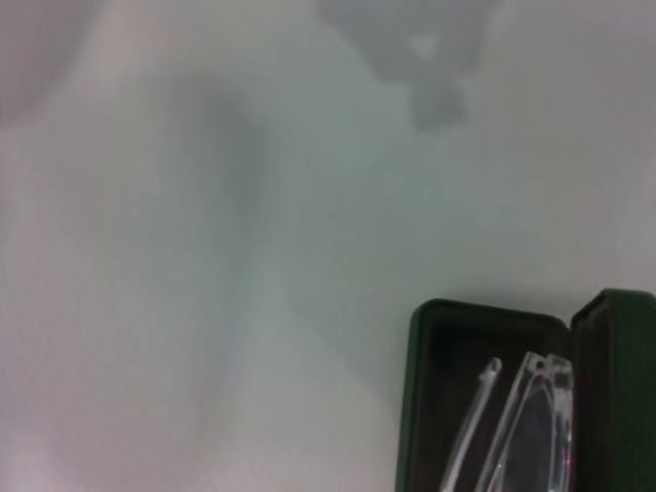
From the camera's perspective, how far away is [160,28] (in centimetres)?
29.0

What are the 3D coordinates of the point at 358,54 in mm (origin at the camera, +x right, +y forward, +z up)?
(11, 298, 92)

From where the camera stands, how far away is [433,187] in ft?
0.95

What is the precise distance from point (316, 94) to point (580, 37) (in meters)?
0.14

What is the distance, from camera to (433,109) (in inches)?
11.68

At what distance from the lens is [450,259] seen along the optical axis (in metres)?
0.28

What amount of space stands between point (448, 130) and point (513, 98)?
0.04 m

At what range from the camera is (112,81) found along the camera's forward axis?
28.3 cm

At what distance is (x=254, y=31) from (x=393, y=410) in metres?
0.18

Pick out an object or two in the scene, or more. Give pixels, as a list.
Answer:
- glasses [523, 411]
- case [415, 411]

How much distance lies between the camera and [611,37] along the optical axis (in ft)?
1.04

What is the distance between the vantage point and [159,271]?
10.60 inches

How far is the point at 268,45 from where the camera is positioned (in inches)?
11.58

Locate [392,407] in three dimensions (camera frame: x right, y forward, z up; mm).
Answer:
(25, 268, -69)

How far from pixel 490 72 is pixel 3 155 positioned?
0.741 feet
